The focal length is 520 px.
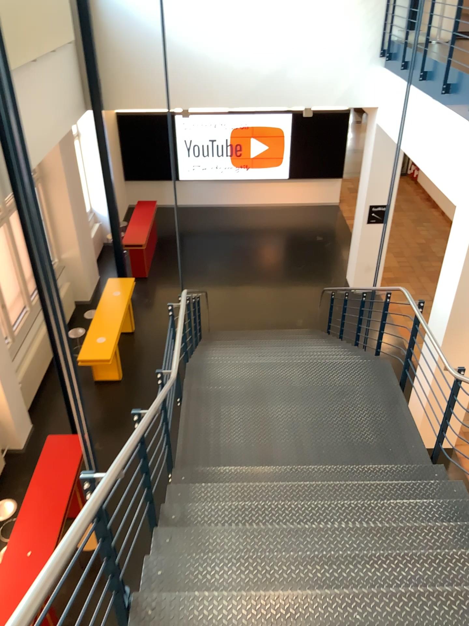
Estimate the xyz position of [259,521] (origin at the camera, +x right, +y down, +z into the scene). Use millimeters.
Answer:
(160, 1347, 3279)

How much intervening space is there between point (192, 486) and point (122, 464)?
1.99 meters

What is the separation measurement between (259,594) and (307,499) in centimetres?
118

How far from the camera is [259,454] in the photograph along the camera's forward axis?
433 cm

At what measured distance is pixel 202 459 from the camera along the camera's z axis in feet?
14.0

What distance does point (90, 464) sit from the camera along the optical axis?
81.1 inches

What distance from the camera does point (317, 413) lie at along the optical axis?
4926 mm

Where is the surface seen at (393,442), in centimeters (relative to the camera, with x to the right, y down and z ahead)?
(138, 118, 450)

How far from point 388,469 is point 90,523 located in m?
2.86

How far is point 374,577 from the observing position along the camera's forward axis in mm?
2635

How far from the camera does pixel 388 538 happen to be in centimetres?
302

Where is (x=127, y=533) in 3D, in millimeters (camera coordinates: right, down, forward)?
(-515, 1096, 2525)

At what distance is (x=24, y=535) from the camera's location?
5.09ft

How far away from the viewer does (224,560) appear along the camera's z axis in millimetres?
2807

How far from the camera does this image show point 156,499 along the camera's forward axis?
11.2ft
